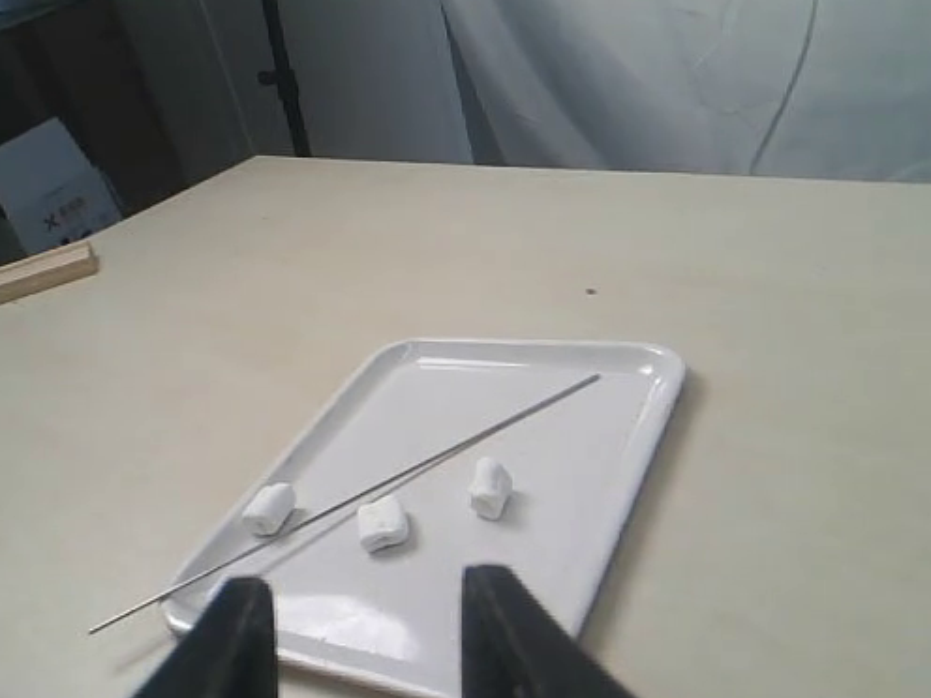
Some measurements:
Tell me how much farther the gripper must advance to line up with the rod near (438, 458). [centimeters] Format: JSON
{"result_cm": 34.2}
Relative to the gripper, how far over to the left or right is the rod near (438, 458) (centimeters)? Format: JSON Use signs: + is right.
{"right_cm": 4.5}
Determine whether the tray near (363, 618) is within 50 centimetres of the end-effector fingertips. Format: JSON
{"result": true}
